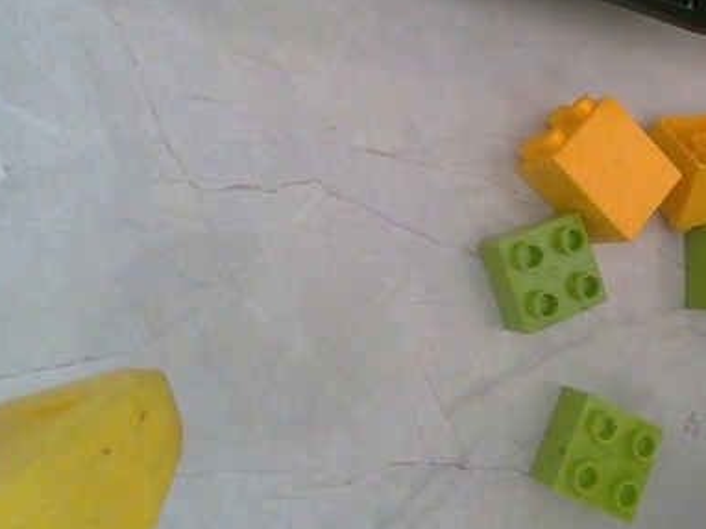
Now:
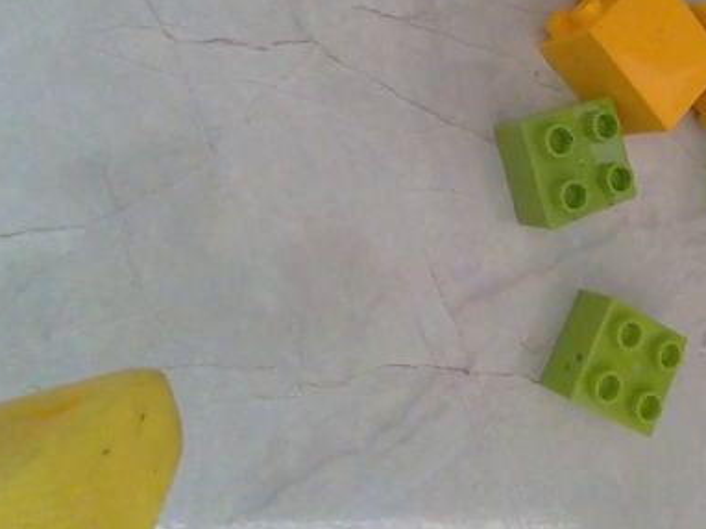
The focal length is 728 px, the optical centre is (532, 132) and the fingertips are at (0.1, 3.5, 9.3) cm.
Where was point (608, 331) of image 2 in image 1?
[586, 425]
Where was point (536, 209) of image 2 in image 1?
[516, 317]
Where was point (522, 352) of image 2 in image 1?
[512, 446]
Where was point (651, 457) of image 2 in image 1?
out of view
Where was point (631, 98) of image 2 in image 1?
[595, 214]
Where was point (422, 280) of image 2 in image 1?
[418, 384]
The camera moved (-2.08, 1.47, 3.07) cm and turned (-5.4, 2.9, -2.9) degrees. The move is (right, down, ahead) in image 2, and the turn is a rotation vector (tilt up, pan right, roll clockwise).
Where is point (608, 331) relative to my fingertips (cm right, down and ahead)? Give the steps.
Match in image 1: (586, 425)
Lens distortion: small
With the camera's turn undone = (586, 425) rotated by (5.4, -2.9, 2.9) degrees = (535, 349)
Parallax in x = 535 - 608 = -73 px
Pixels from centre = 535 - 532 = 3 px
Depth = (focal length * move right - pixels from centre * move ahead) / parallax = (728 * (-2.08) - 3 * 3.07) / (-73) = (-1514.24 - 9.21) / (-73) = -1523.45 / (-73) = 20.9 cm
Right of the camera = (x - centre x) * depth / focal length = (608 - 532) * 20.9 / 728 = 2.2 cm
Down from the camera = (y - centre y) * depth / focal length = (331 - 132) * 20.9 / 728 = 5.7 cm
From the fingertips = (right, down, depth) - fingertips = (2.2, 5.7, 20.9) - (0.1, 3.5, 9.3) = (2.1, 2.2, 11.6) cm
Would closing now pinch that exact spot? no
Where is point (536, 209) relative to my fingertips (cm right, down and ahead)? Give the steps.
Match in image 1: (516, 317)
Lens distortion: small
With the camera's turn undone = (516, 317) rotated by (5.4, -2.9, 2.9) degrees = (472, 244)
Parallax in x = 472 - 536 = -64 px
Pixels from centre = 472 - 532 = -60 px
Depth = (focal length * move right - pixels from centre * move ahead) / parallax = (728 * (-2.08) - (-60) * 3.07) / (-64) = (-1514.24 - (-184.2)) / (-64) = -1330.04 / (-64) = 20.8 cm
Right of the camera = (x - centre x) * depth / focal length = (536 - 532) * 20.8 / 728 = 0.1 cm
Down from the camera = (y - centre y) * depth / focal length = (209 - 132) * 20.8 / 728 = 2.2 cm
From the fingertips = (right, down, depth) - fingertips = (0.1, 2.2, 20.8) - (0.1, 3.5, 9.3) = (0.0, -1.3, 11.5) cm
Would closing now pinch that exact spot? no
